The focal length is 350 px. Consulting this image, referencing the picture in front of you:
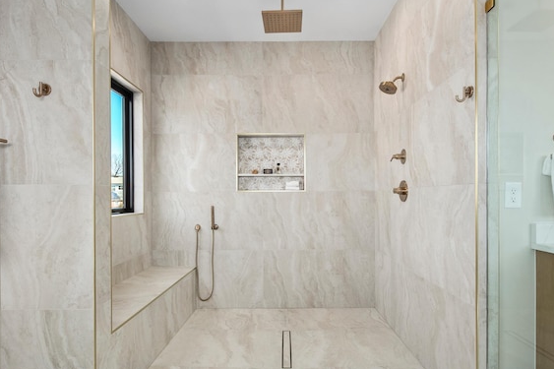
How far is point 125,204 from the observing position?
124 inches

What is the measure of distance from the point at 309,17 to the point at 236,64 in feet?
2.74

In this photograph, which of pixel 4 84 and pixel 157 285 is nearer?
pixel 4 84

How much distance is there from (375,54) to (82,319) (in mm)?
3052

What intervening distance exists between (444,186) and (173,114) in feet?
8.18

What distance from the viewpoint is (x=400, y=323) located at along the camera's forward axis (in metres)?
2.61

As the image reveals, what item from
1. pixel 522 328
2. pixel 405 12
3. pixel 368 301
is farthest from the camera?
pixel 368 301

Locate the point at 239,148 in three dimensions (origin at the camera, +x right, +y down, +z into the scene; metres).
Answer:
(-0.36, -0.36, 3.43)

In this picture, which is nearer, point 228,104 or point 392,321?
point 392,321

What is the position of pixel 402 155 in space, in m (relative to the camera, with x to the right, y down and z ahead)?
(0.90, -0.20, 2.46)

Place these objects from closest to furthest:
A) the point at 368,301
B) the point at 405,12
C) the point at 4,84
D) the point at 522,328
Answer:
the point at 522,328
the point at 4,84
the point at 405,12
the point at 368,301

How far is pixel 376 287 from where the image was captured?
324 cm

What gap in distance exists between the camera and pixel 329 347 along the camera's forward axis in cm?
249

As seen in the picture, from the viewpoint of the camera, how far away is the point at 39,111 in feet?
5.62

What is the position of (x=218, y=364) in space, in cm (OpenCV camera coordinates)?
(-38, 118, 229)

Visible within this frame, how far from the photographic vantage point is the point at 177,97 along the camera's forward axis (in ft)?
11.0

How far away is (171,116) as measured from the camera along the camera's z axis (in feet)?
11.0

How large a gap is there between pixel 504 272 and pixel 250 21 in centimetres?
260

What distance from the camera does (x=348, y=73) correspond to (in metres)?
3.30

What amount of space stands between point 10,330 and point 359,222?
2625 mm

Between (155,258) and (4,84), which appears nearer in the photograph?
(4,84)

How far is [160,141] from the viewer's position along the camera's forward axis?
335 centimetres

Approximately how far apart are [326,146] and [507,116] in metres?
1.99
